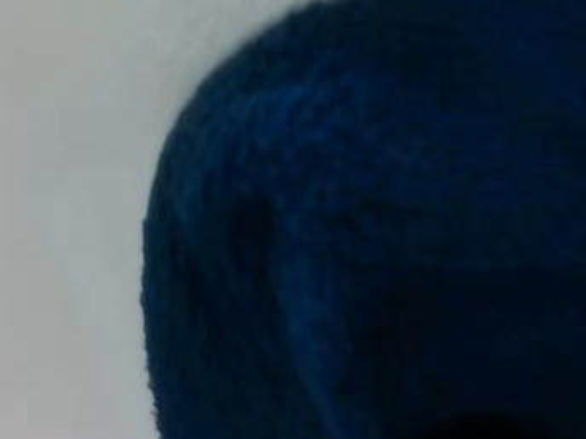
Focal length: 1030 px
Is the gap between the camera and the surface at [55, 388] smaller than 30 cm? Yep
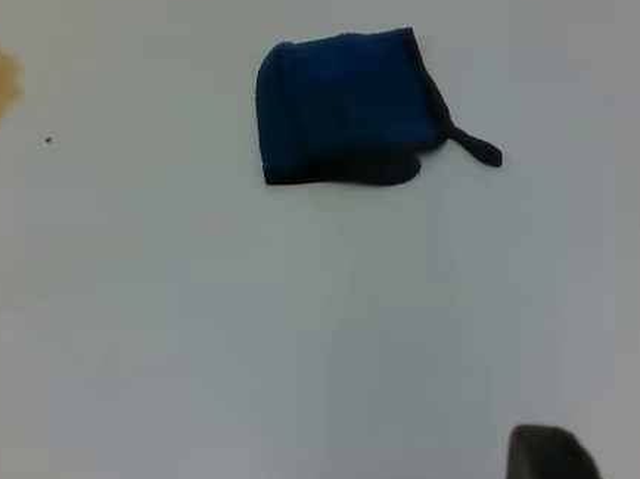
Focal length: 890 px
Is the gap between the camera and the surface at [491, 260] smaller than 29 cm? Nope
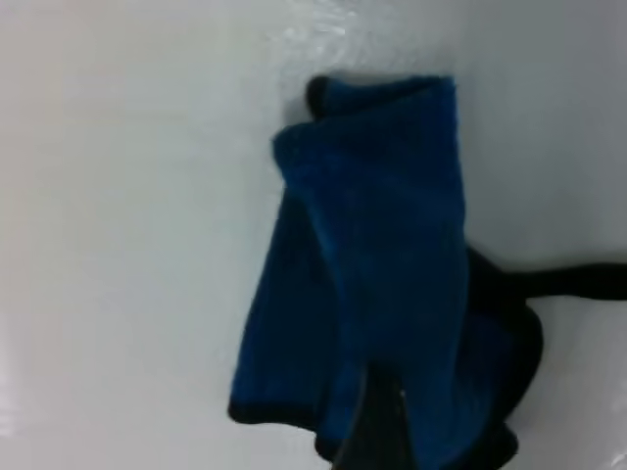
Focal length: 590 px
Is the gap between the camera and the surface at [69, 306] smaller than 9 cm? Nope
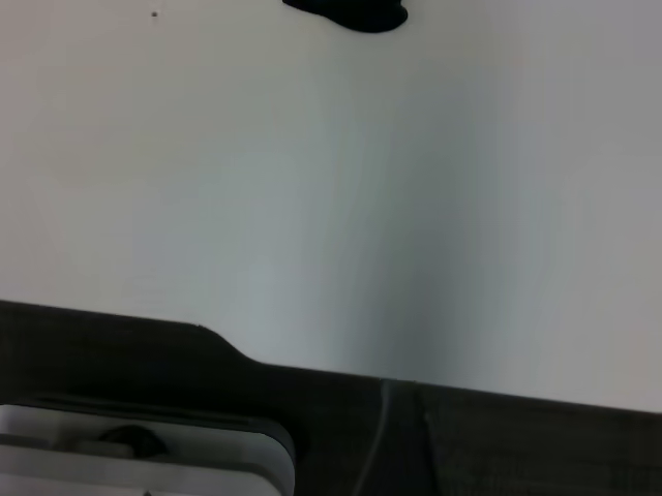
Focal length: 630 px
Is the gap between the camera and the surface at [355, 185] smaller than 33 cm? Nope
